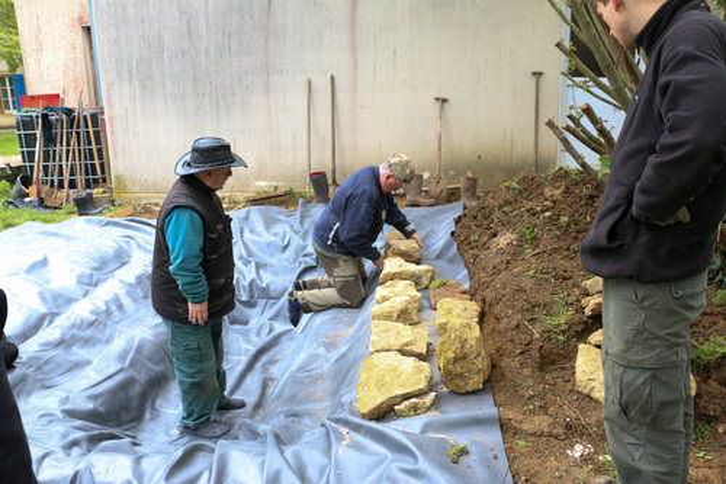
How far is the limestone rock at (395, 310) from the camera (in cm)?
428.9
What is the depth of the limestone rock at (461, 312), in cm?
405.3
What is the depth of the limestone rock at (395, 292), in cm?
478.5
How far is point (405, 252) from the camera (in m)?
5.812
